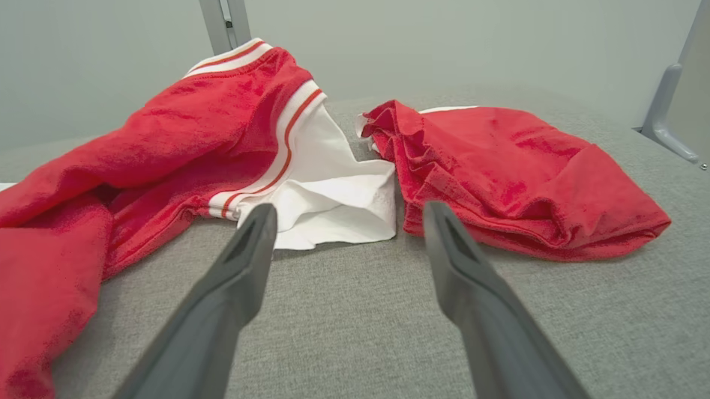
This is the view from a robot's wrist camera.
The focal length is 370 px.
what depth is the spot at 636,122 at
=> 98.5 cm
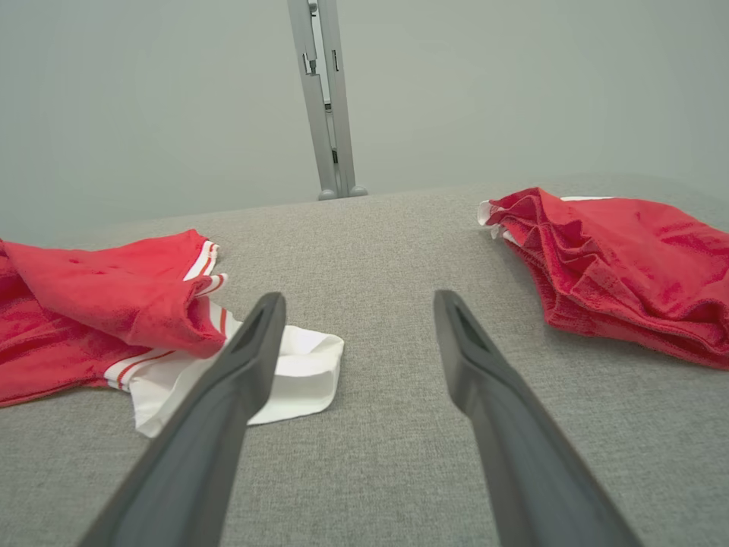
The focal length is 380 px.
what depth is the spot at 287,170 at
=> 79.4 cm
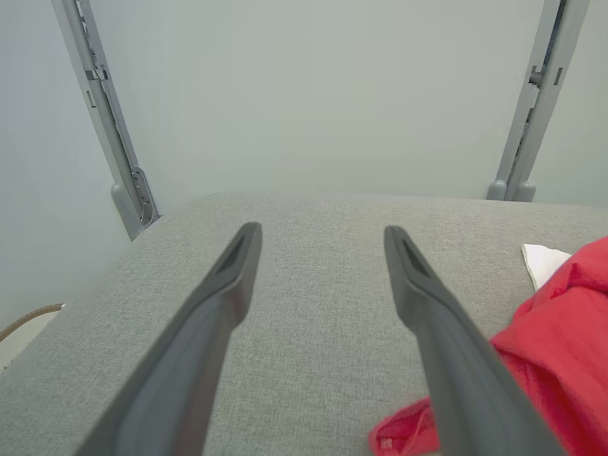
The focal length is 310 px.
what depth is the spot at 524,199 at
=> 75.1 cm
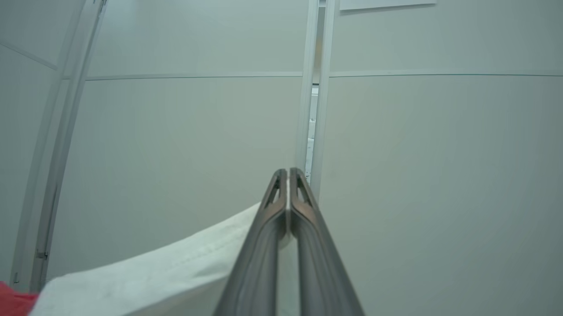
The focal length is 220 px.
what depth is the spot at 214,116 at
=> 67.1 cm
